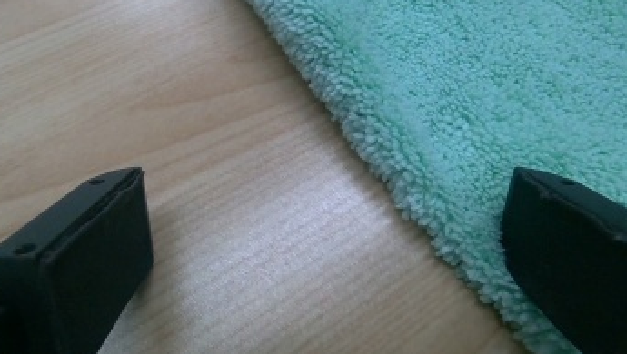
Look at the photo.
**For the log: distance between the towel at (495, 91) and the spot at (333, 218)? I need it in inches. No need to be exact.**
Roughly 2in.

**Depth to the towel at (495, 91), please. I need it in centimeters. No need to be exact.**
I'd say 11cm.

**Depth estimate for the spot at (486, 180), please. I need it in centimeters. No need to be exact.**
It's roughly 10cm from the lens.

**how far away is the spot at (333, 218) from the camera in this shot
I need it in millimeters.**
I'd estimate 103mm.

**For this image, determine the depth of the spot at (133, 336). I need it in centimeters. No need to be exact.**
Somewhere near 9cm.

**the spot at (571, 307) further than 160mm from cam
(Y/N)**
N

